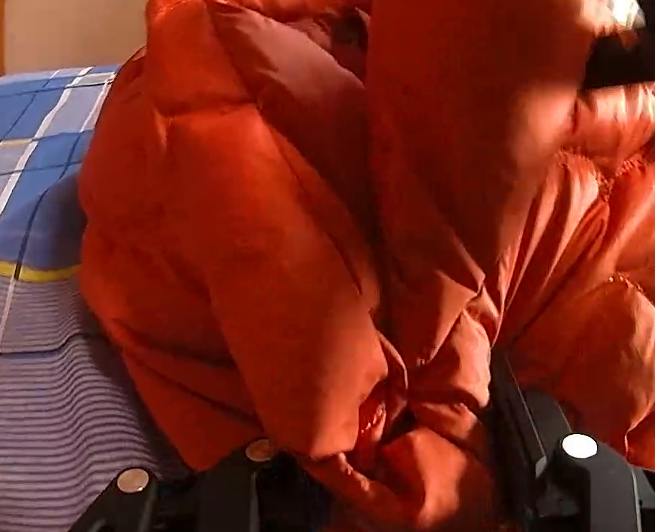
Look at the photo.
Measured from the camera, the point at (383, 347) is 8.6 cm away.
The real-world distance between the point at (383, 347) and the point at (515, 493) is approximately 4.0 cm.
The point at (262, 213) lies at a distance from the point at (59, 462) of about 11.7 cm.
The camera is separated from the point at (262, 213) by 8.5 cm.
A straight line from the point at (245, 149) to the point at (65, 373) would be 12.5 cm long.
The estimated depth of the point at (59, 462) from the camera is 12.1 cm.
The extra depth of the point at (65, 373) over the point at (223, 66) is 5.8 cm.
